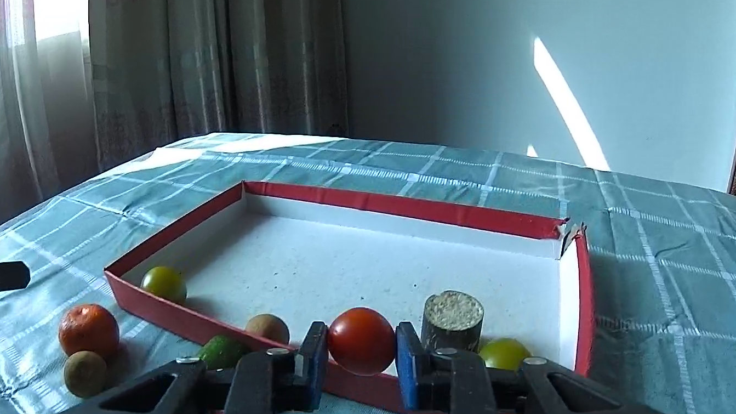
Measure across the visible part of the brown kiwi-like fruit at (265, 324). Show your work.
Real size ~ 2.5 cm
Endpoints: (250, 319), (289, 334)
Apparent size = sqrt((289 - 250)**2 + (334 - 319)**2) = 42 px
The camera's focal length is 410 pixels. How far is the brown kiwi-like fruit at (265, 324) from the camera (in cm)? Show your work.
Distance = focal length * real size / apparent size = 410 * 2.5 / 42 = 24.4 cm
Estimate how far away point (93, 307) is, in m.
0.23
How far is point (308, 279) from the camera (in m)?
0.31
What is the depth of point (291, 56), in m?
1.21
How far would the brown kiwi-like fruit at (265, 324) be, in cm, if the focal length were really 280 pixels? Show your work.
Distance = focal length * real size / apparent size = 280 * 2.5 / 42 = 16.7 cm
